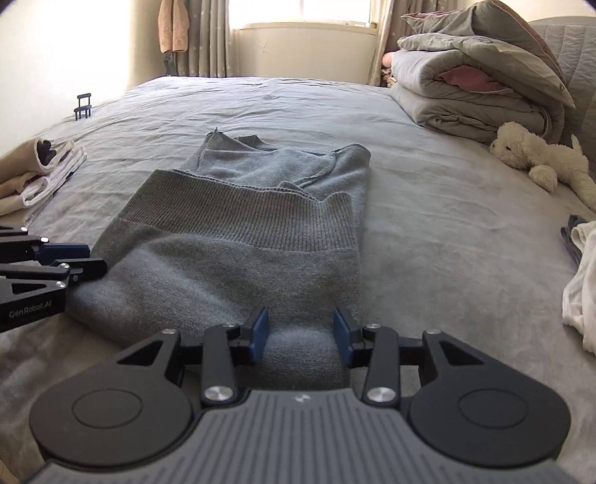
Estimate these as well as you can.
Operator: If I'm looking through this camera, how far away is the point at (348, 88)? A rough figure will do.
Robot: 1101 mm
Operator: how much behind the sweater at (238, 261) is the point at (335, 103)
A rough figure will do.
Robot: 628 mm
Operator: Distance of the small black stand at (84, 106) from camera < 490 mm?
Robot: no
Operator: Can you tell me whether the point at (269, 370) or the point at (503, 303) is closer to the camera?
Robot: the point at (269, 370)
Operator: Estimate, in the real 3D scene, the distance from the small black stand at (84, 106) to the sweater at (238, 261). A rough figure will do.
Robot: 1248 mm
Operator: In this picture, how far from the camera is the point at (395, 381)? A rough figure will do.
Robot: 60 mm
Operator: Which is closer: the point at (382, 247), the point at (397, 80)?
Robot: the point at (382, 247)
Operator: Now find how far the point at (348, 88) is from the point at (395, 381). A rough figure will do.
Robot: 1299 mm
